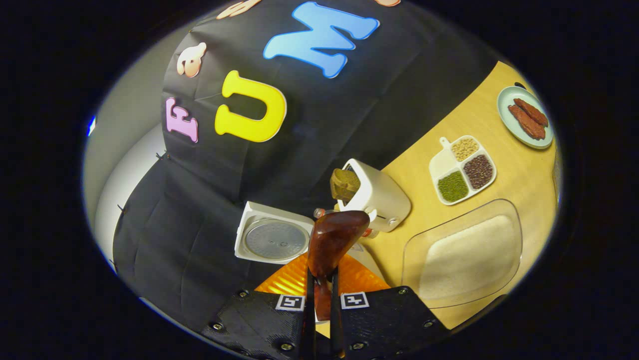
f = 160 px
### need distance the open rice cooker at column 274, row 240 to the wooden spoon at column 332, row 240
A rough figure will do.
38 centimetres

### please estimate depth for the spot at column 310, row 275
A rough figure will do.
10 centimetres

### How far would I have to move to get from the spot at column 305, row 99 to the spot at column 310, row 275 in a straight line? A rough figure will do.
54 centimetres

### For the log: distance between the spot at column 241, row 196 and the spot at column 406, row 104? A rough figure will do.
91 centimetres

### Is the open rice cooker at column 274, row 240 at a shallower depth than the wooden spoon at column 332, row 240?
no

### Can you tell how far the spot at column 251, row 140 is from the camera? A rough figure will do.
59 centimetres

